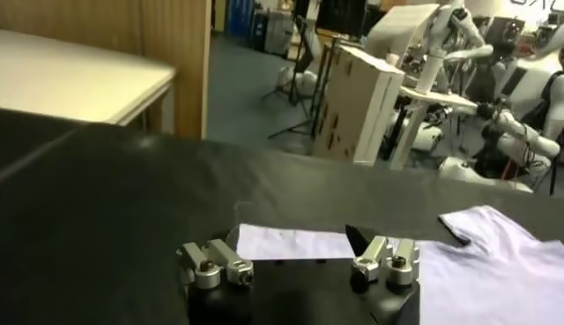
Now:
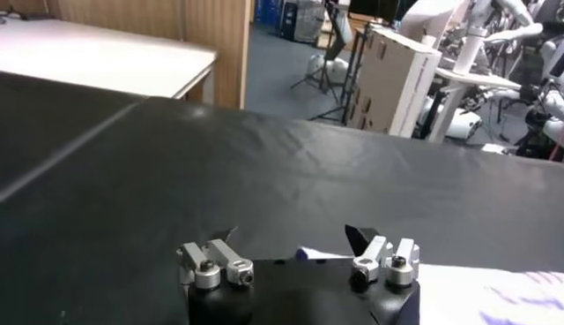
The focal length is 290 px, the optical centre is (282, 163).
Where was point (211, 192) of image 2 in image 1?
[149, 246]
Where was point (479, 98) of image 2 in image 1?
[440, 113]
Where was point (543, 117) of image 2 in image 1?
[497, 134]
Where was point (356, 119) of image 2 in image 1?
[324, 134]
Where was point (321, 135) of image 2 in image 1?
[281, 167]
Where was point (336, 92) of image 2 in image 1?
[305, 104]
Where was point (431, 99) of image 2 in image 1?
[396, 112]
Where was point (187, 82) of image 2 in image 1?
[137, 104]
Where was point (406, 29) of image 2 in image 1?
[371, 46]
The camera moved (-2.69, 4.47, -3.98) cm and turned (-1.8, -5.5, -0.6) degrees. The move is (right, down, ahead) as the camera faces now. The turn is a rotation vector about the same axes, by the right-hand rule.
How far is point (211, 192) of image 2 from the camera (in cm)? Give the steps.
In image 1: (149, 246)
Lens distortion: small
Corrected for the turn = (149, 246) rotated by (1.8, 5.5, 0.6) degrees = (182, 232)
Shift in y = 232 − 192 = 40 px
Pixels from centre = 232 − 163 = 69 px
Depth = (focal length × move down − pixels from centre × move ahead) ÷ shift = (290 × 4.47 − 69 × (-3.98)) ÷ 40 = (1296.3 − (-274.62)) ÷ 40 = 1570.92 ÷ 40 = 39.3 cm
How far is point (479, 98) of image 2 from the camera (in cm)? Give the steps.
In image 1: (440, 113)
Lens distortion: small
Corrected for the turn = (440, 113) rotated by (1.8, 5.5, 0.6) degrees = (480, 102)
Shift in y = 102 − 98 = 4 px, too small to triangulate
Estimated depth ≈ 198.4 cm
